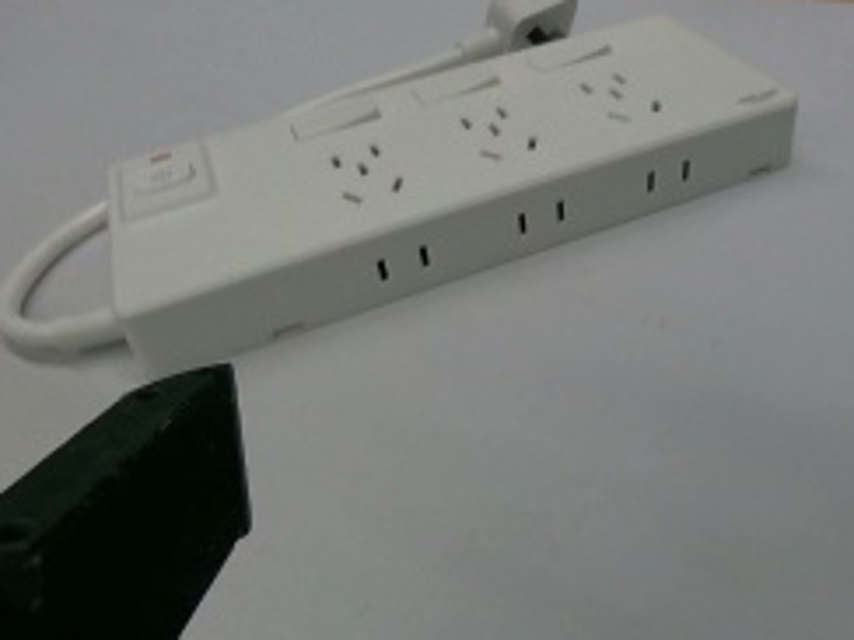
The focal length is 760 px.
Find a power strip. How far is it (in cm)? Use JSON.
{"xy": [288, 222], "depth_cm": 21.7}
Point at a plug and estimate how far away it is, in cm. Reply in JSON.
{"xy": [530, 15], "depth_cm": 29.7}
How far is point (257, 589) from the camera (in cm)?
16.1
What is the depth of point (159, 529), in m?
0.074
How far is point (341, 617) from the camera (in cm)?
15.5
